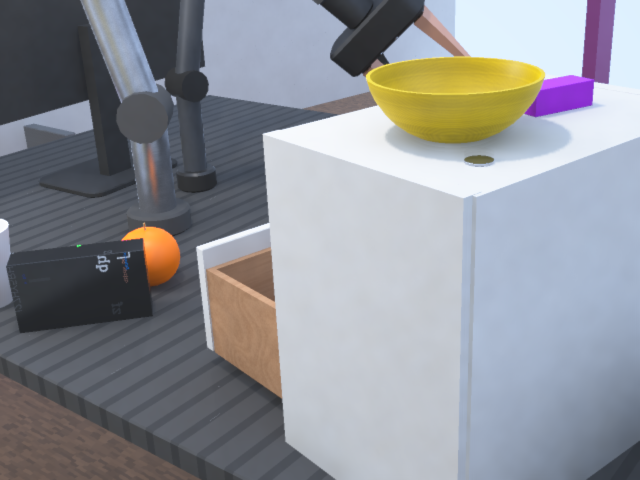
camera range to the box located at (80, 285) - 102 cm
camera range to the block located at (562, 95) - 71 cm
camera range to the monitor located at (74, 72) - 148 cm
